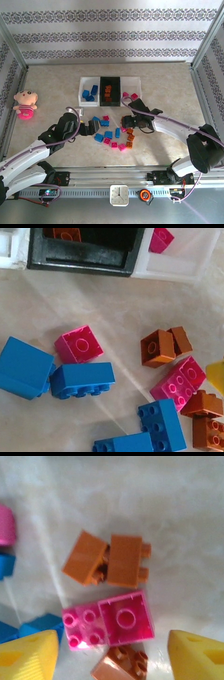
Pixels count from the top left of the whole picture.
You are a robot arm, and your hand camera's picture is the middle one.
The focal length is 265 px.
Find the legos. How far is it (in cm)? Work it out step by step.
Position in the image: (82, 379)
Opposite edges: (80, 363), (84, 396)
Size in the image = √((84 − 80)² + (396 − 363)²) = 33 px
Real size ≈ 2.9 cm
Distance = focal length × real size / size in the image = 265 × 2.9 / 33 = 23.3 cm
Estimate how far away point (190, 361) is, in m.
0.301
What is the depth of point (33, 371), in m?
0.200
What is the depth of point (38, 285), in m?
0.268
